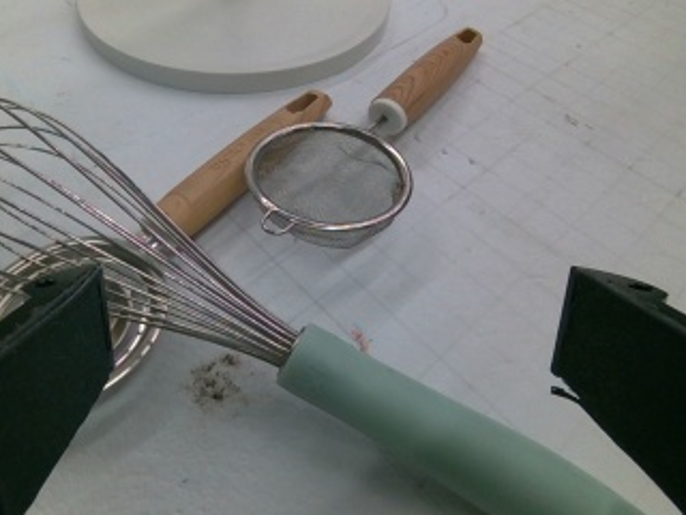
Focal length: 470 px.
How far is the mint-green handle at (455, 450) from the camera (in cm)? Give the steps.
True size ≈ 2.2 cm
Edge pixels: (440, 479), (475, 413)
Size in pixels = √((475 - 440)² + (479 - 413)²) = 75 px
Depth = focal length × true size / size in pixels = 470 × 2.2 / 75 = 13.8 cm
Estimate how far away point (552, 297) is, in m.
0.19
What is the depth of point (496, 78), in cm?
28.1
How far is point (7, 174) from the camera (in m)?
0.23
